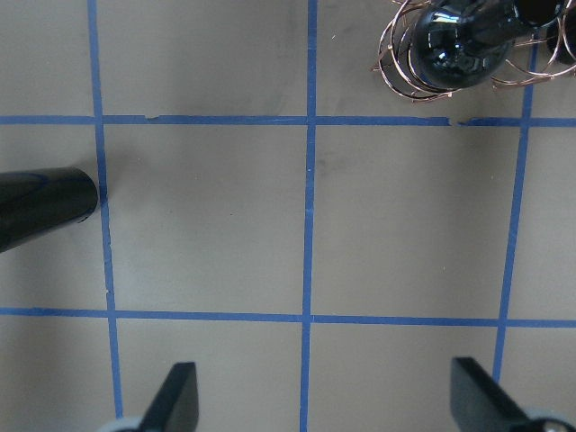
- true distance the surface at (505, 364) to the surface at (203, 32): 53.5 centimetres
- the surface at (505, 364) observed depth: 51.8 centimetres
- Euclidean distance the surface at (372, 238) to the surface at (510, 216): 16.1 centimetres
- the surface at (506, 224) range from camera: 48.4 centimetres
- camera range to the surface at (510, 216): 48.2 centimetres
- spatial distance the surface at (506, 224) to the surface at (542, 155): 8.7 centimetres
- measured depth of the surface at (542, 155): 46.7 centimetres
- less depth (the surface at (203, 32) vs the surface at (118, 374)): the surface at (203, 32)
